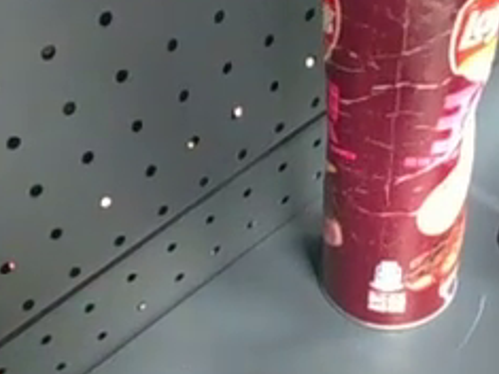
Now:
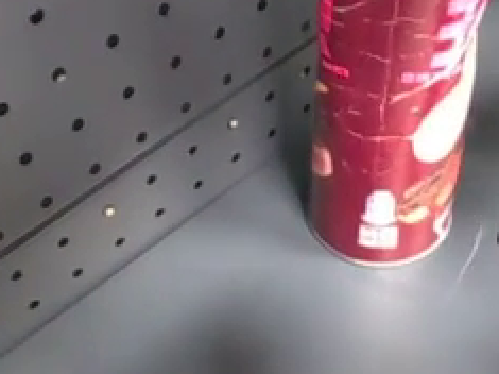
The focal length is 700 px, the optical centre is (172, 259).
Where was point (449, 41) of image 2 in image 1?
[446, 131]
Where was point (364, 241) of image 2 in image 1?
[374, 305]
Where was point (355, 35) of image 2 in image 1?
[360, 124]
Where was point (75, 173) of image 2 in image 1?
[101, 245]
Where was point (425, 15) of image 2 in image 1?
[424, 109]
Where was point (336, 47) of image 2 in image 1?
[343, 134]
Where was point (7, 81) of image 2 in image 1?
[41, 166]
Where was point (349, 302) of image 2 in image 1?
[359, 364]
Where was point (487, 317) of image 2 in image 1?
out of view
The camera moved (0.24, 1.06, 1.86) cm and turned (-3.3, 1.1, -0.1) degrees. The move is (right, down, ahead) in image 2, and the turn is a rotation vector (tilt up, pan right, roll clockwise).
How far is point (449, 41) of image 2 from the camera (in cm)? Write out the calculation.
Match in image 1: (446, 131)
Lens distortion: small
Without the rotation = (446, 131) rotated by (3.3, -1.1, 0.1) degrees = (434, 90)
Shift in y = 90 - 41 = 49 px
Pixels from centre = 90 - 259 = -169 px
Depth = (focal length * move down - pixels from centre * move ahead) / shift = (700 * 1.06 - (-169) * 1.86) / 49 = (742 - (-314.34)) / 49 = 1056.34 / 49 = 21.6 cm
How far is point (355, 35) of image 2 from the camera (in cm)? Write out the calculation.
Match in image 1: (360, 124)
Lens distortion: small
Without the rotation = (360, 124) rotated by (3.3, -1.1, 0.1) degrees = (348, 83)
Shift in y = 83 - 35 = 48 px
Pixels from centre = 83 - 259 = -176 px
Depth = (focal length * move down - pixels from centre * move ahead) / shift = (700 * 1.06 - (-176) * 1.86) / 48 = (742 - (-327.36)) / 48 = 1069.36 / 48 = 22.3 cm
